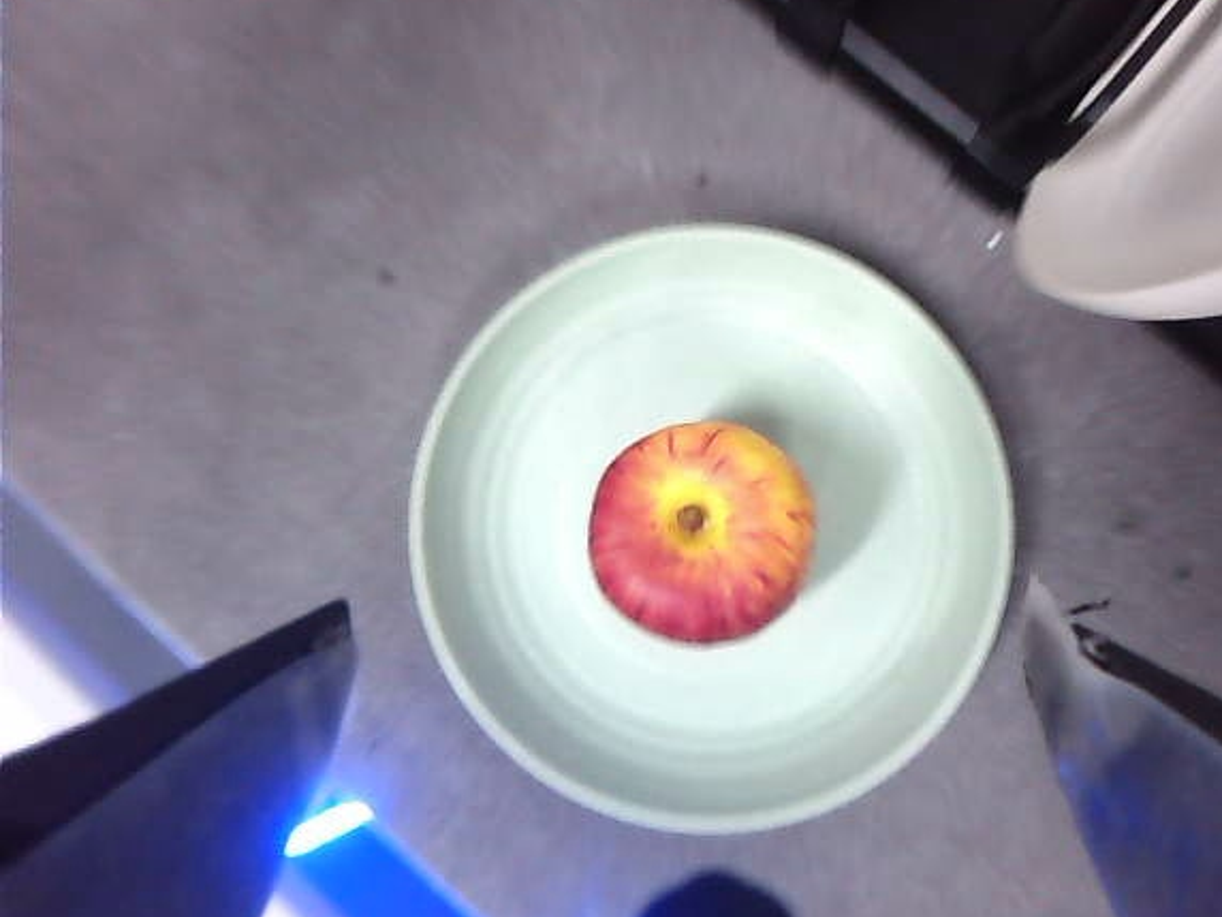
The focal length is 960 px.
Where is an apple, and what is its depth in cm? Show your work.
Pixel: (699, 522)
Endpoints: (590, 532), (812, 532)
Size in the image = 812 - 590 = 222 px
True size ≈ 6.5 cm
Depth = focal length × true size / size in the image = 960 × 6.5 / 222 = 28.1 cm
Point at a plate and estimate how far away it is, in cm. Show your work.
Pixel: (765, 330)
Endpoints: (711, 225), (711, 832)
Size in the image = 832 - 225 = 607 px
True size ≈ 19.9 cm
Depth = focal length × true size / size in the image = 960 × 19.9 / 607 = 31.5 cm
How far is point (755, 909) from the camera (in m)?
0.335
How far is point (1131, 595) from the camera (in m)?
0.332
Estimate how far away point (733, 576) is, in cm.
27.2
